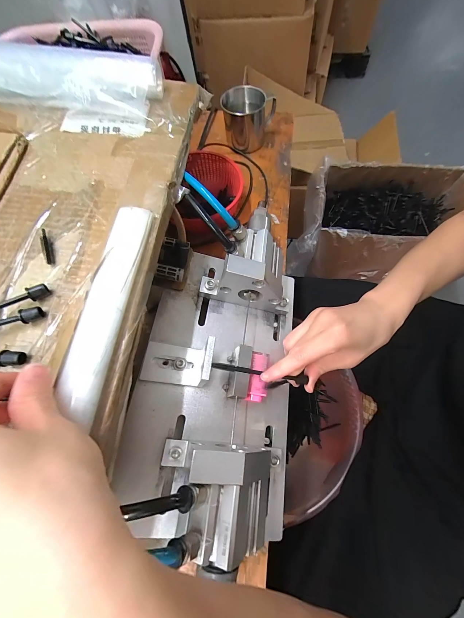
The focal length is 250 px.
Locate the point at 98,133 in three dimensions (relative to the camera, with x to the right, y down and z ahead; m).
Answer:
(-0.134, -0.179, 0.265)

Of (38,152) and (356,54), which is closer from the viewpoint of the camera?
(38,152)

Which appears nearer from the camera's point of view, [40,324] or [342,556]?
[40,324]

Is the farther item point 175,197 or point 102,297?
point 175,197

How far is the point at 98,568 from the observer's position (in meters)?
0.08

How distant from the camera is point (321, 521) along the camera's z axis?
1.256ft

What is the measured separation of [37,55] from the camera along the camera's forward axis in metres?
0.26

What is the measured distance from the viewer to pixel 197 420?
24.2 centimetres

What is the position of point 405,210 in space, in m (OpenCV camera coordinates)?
(0.537, -0.305, 0.726)

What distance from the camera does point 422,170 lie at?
753mm

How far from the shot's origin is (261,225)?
0.30 m

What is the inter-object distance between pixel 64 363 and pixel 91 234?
10.9cm

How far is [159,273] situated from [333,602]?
0.46 m

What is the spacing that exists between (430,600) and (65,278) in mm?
547

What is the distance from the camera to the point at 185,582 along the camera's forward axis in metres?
0.10

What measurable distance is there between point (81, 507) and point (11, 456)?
0.03 m

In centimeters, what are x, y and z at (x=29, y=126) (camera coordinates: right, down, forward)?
(-20.4, -18.6, 27.2)

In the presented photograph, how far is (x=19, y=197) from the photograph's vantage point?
0.777 feet

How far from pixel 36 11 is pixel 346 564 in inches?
70.56

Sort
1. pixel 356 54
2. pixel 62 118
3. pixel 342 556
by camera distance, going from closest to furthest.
pixel 62 118 < pixel 342 556 < pixel 356 54

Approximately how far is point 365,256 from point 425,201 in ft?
1.22

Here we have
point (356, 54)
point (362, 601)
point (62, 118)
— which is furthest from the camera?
point (356, 54)

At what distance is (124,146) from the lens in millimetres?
255
